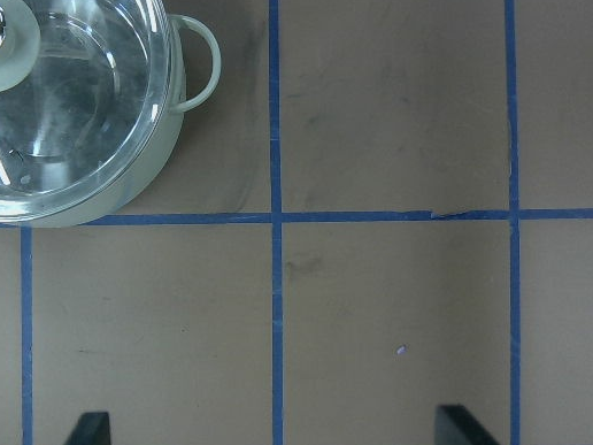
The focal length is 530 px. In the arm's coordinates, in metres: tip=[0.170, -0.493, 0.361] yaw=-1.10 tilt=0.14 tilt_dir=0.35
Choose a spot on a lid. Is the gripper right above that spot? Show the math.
Lid: at (67, 98)
Going straight down, the gripper lands at: (236, 301)
Offset right in the image ≈ -0.140 m
Offset up in the image ≈ 0.178 m
Image right, in the arm's axes = (cos(yaw), sin(yaw)) = (cos(-1.10), sin(-1.10)) = (0.454, -0.891)
Image up, in the arm's axes = (-sin(yaw), cos(yaw)) = (0.891, 0.454)
Move = offset right × image right + offset up × image up = -0.140 × (0.454, -0.891) + 0.178 × (0.891, 0.454) = (0.095, 0.206) m
Target = tip + move = (0.170, -0.493) + (0.095, 0.206) = (0.265, -0.287) m
Length of the move = √(0.095² + 0.206²) = 0.227 m
Lined up (within 0.02 m)? 0.227 ≥ 0.02, so no
